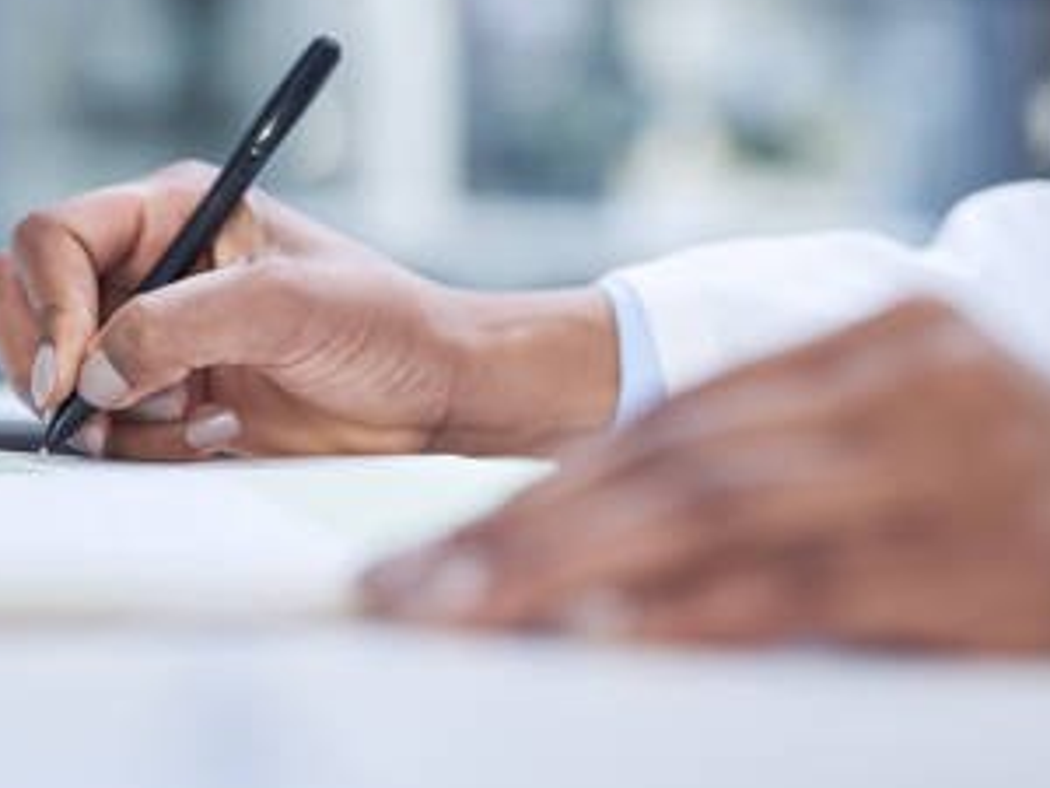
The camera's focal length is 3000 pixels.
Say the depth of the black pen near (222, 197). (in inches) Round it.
~37 in
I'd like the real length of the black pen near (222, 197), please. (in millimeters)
~158 mm
